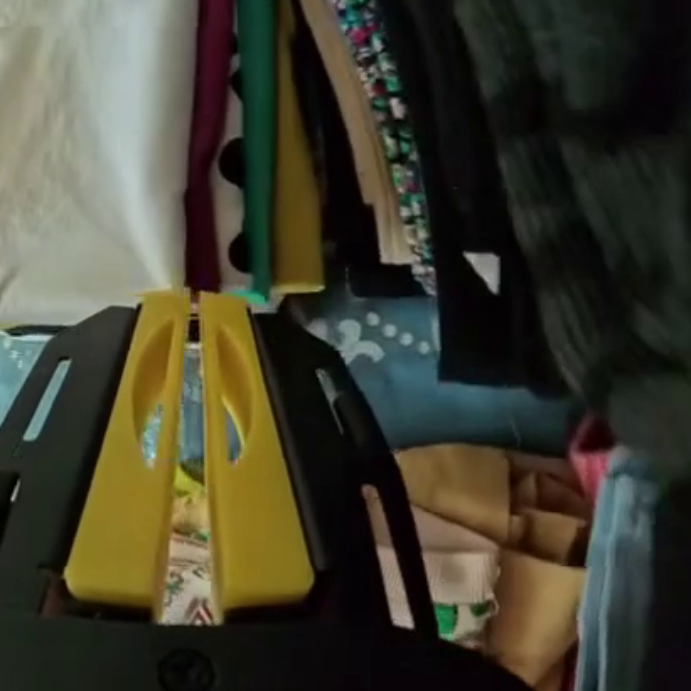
i need the depth for the spot at pixel (260, 607)
Give it in mm. Return JSON. -> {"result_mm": 62}
Okay, how far behind the spot at pixel (118, 669) does the spot at pixel (390, 327) sit, in mm? Return JSON. -> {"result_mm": 228}
Looking at this photo, what's the depth of the spot at pixel (56, 115), in mm? Return JSON. -> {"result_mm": 207}
Between the spot at pixel (460, 368) and the spot at pixel (123, 44), which is at greater depth? Return JSON. -> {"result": "spot at pixel (123, 44)"}
